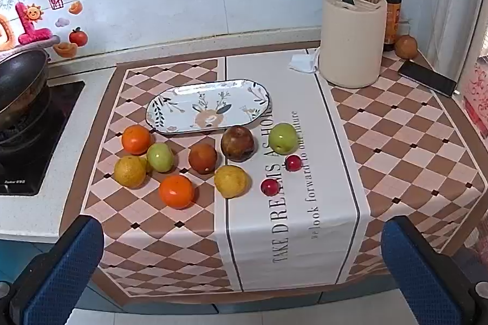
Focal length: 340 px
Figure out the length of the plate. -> 28.4 centimeters
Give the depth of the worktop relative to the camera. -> 56.1 centimeters
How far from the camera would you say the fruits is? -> 61.8 centimeters
